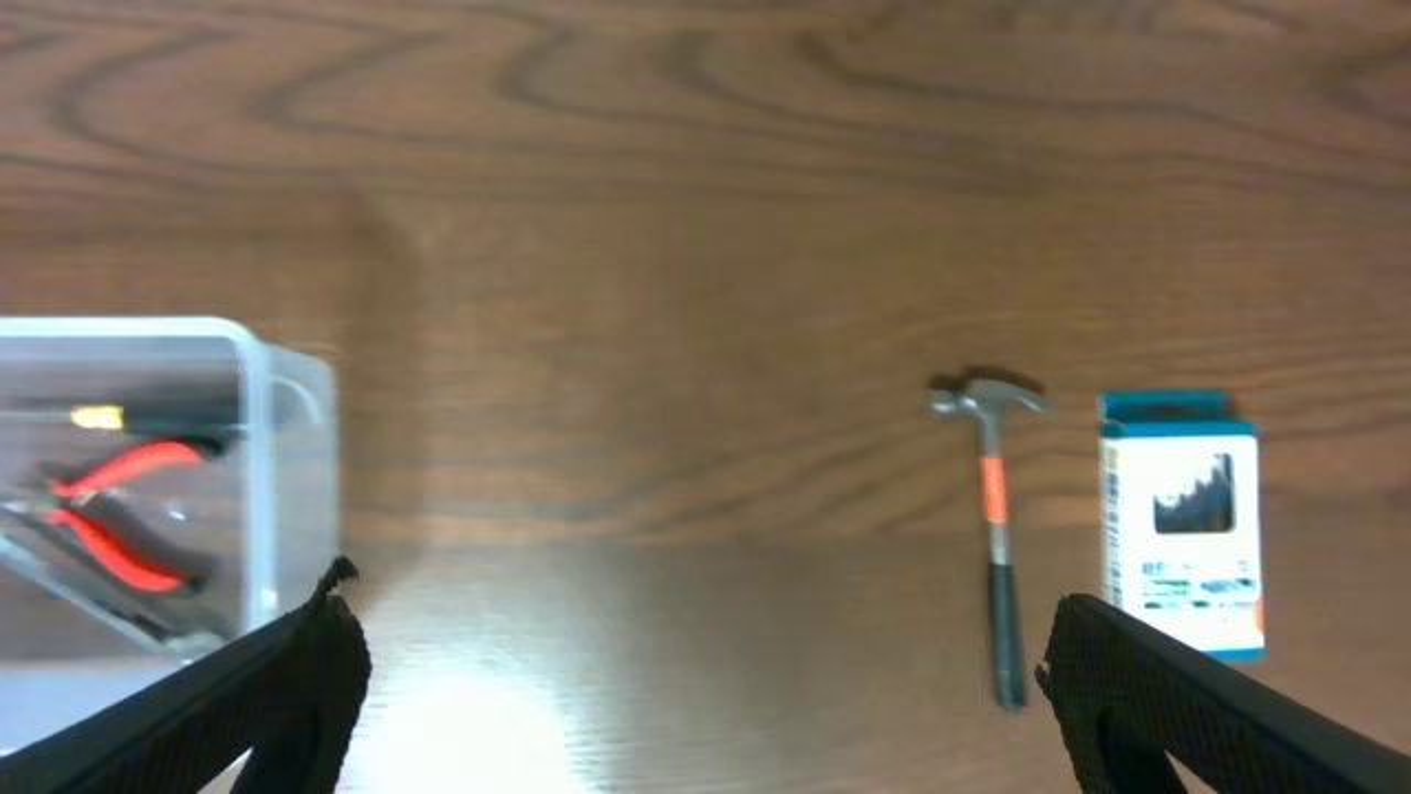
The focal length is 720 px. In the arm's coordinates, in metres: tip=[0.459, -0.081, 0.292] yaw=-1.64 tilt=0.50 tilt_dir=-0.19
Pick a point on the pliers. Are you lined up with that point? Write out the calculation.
Pliers: pixel (56, 506)
Spot straight below the gripper: (664, 492)
Error right in the image ≈ -0.325 m
Error up in the image ≈ -0.010 m
Image right, in the arm's axes = (cos(yaw), sin(yaw)) = (cos(-1.64), sin(-1.64)) = (-0.069, -0.998)
Image up, in the arm's axes = (-sin(yaw), cos(yaw)) = (0.998, -0.069)
Move = error right × image right + error up × image up = -0.325 × (-0.069, -0.998) + (-0.010) × (0.998, -0.069) = (0.012, 0.325) m
Goal = tip + move = (0.459, -0.081) + (0.012, 0.325) = (0.471, 0.244) m
Length of the move = √(0.012² + 0.325²) = 0.325 m
Lined up (within 0.02 m)? 0.325 ≥ 0.02, so no
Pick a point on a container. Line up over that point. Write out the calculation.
Container: pixel (256, 554)
Spot straight below the gripper: (664, 492)
Error right in the image ≈ -0.167 m
Error up in the image ≈ -0.020 m
Image right, in the arm's axes = (cos(yaw), sin(yaw)) = (cos(-1.64), sin(-1.64)) = (-0.069, -0.998)
Image up, in the arm's axes = (-sin(yaw), cos(yaw)) = (0.998, -0.069)
Move = error right × image right + error up × image up = -0.167 × (-0.069, -0.998) + (-0.020) × (0.998, -0.069) = (-0.008, 0.168) m
Goal = tip + move = (0.459, -0.081) + (-0.008, 0.168) = (0.451, 0.087) m
Length of the move = √((-0.008)² + 0.168²) = 0.168 m
Lined up before the move (within 0.02 m)? 0.168 ≥ 0.02, so no
